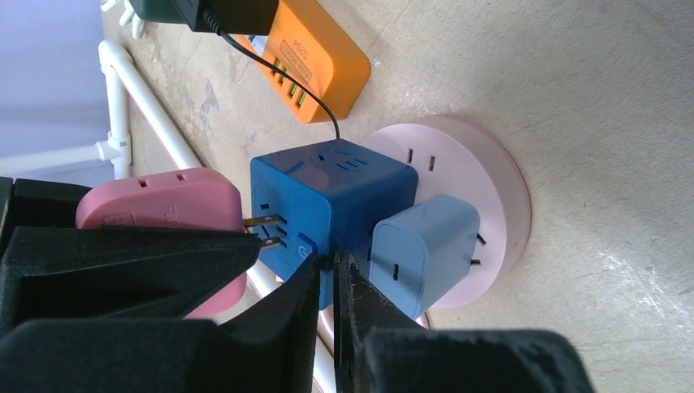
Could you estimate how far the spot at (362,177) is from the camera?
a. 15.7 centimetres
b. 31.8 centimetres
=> a
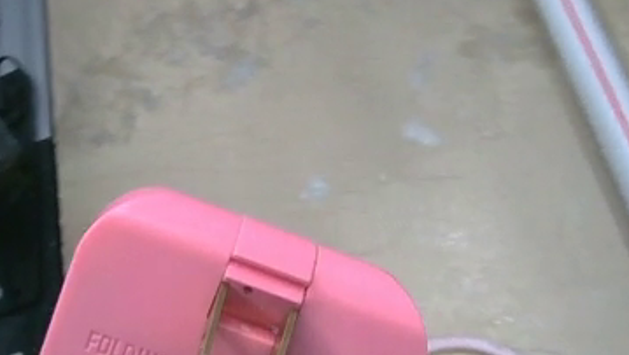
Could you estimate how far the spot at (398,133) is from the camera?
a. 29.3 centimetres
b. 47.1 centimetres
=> b
